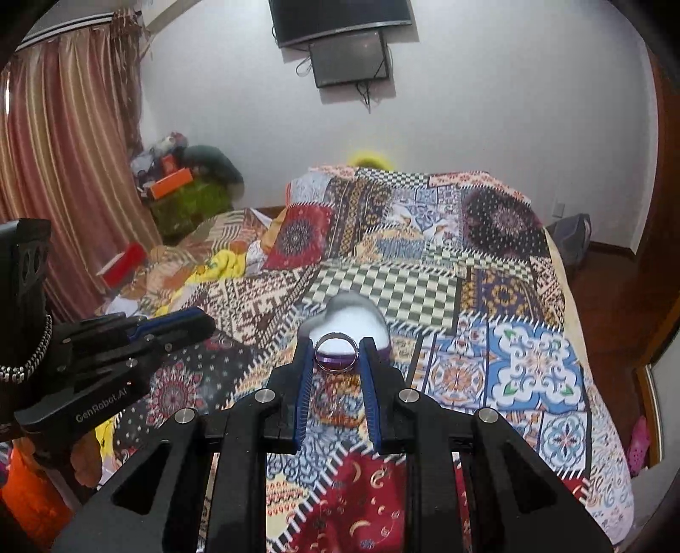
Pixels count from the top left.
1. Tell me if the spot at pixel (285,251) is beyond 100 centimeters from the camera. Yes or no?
no
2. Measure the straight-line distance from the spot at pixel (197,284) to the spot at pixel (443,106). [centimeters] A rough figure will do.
approx 136 centimeters
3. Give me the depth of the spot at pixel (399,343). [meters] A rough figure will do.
0.29 meters, roughly.
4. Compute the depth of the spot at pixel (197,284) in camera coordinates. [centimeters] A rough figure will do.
46 centimeters, roughly.
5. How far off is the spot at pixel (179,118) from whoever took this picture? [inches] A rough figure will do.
Depth: 57 inches.
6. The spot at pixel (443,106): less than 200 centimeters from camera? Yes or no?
yes
